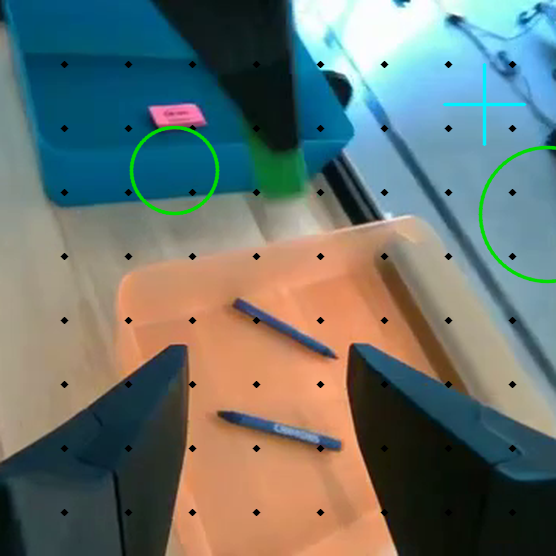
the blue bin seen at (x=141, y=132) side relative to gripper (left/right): Left.
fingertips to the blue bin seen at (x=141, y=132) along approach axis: 35.9 centimeters.
